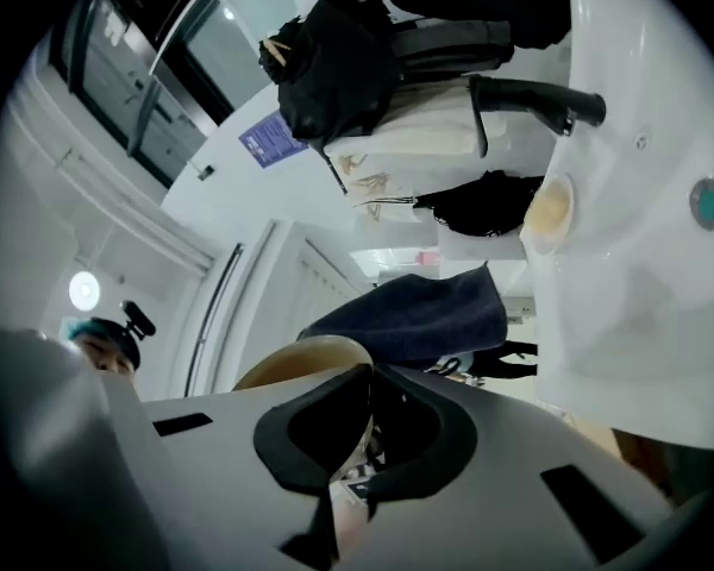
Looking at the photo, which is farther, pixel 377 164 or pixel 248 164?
pixel 248 164

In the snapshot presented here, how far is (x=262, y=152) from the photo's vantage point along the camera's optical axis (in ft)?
3.222

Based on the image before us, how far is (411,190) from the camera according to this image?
2.567 ft

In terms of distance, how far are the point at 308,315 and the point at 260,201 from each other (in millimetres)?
1520

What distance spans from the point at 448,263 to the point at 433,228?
0.901 ft

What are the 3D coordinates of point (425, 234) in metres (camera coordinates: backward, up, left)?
(-1.099, 0.333, -0.448)

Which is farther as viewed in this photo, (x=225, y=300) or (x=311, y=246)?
(x=311, y=246)

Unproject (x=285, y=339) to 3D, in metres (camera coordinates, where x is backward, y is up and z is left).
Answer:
(-2.025, -0.640, 0.852)

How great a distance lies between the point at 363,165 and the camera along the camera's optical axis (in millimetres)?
944

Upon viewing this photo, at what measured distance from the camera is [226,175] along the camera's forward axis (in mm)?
1208

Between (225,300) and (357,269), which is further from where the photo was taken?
(357,269)

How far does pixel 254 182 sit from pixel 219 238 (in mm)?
1682

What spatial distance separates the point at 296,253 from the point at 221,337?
3.429 ft

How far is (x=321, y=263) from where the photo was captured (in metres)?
2.282

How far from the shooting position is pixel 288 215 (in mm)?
1625

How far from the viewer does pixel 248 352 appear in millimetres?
1332

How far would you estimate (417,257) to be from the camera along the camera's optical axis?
110.2 centimetres

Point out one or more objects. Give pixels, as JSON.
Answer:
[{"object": "cloth", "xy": [418, 313]}]
